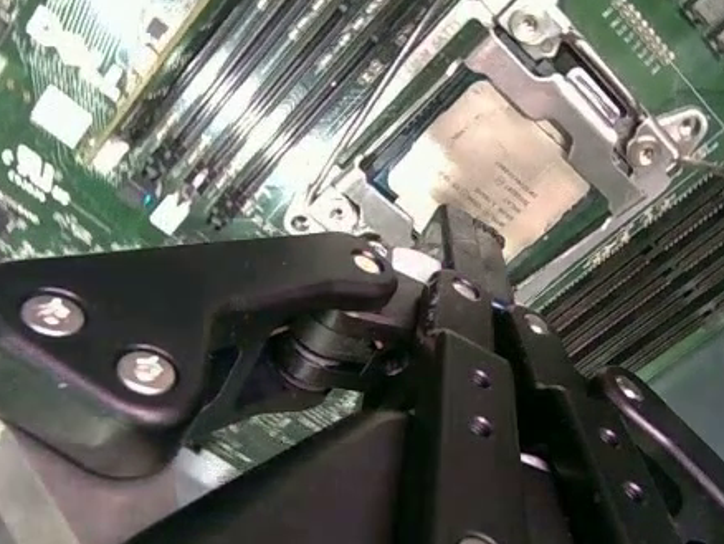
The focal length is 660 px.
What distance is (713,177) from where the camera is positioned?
0.574 ft

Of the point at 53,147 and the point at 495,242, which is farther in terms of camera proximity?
the point at 53,147

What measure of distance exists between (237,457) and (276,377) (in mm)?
148

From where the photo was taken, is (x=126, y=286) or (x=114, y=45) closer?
(x=126, y=286)

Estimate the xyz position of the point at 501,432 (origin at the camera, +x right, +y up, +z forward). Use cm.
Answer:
(1.9, -2.1, 8.6)

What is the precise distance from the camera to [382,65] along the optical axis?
6.64 inches

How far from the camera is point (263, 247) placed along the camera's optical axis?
107mm

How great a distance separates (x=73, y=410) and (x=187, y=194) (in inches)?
4.67

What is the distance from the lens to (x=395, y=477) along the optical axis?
8.0 cm

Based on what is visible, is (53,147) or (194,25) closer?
(194,25)

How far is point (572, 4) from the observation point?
15.8cm

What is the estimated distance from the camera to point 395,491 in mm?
78

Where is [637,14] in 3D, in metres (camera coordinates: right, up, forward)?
(0.068, 0.064, 0.157)

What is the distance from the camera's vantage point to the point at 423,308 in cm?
12.0

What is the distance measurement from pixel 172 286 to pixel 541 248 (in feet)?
0.406

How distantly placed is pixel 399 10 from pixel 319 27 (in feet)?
0.066

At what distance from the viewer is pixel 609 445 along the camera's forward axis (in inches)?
3.62
